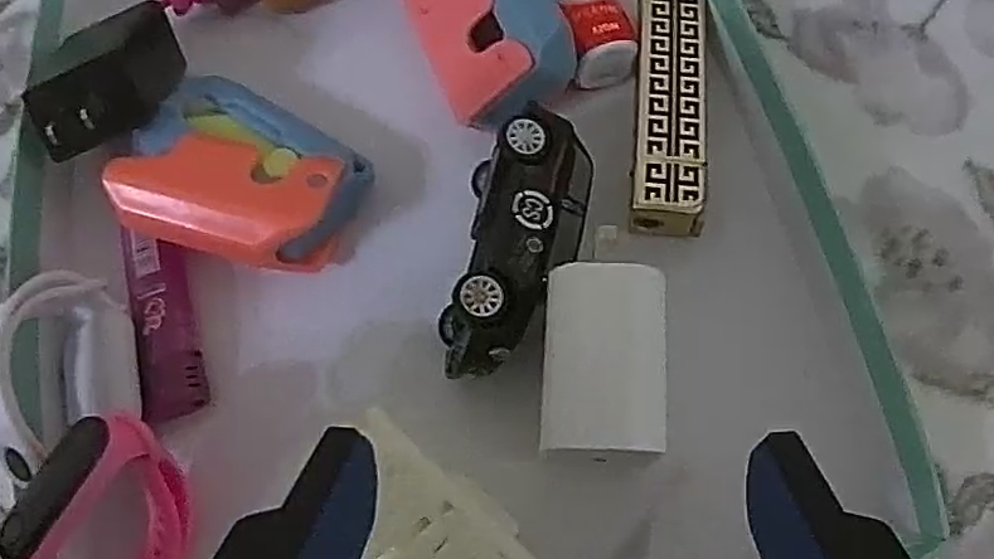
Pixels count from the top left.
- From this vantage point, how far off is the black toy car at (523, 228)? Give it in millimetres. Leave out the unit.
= 188
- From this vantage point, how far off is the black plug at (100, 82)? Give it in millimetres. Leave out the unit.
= 194
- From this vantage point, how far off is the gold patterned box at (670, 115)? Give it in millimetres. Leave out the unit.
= 217
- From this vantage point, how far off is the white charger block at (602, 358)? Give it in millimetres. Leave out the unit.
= 165
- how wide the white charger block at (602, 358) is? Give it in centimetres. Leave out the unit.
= 2.6
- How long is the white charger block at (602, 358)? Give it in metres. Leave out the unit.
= 0.042
